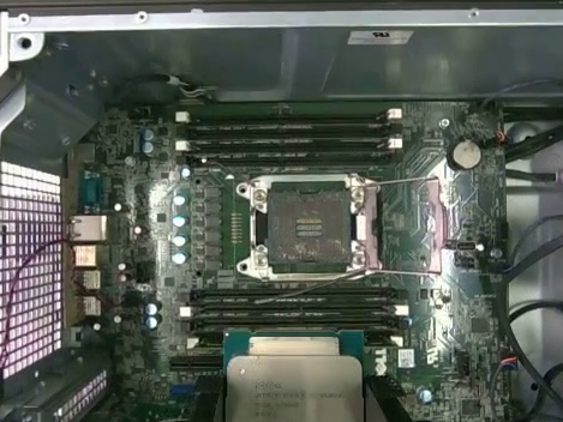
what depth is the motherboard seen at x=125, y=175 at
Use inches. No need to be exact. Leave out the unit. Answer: 14
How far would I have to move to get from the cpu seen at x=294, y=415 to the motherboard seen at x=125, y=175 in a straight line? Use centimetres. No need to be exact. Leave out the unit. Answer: 25
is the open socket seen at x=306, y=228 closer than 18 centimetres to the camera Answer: no
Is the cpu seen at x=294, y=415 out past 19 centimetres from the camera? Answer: no
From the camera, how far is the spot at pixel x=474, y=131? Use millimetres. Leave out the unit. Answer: 350
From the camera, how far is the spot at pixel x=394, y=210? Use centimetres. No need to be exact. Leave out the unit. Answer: 35
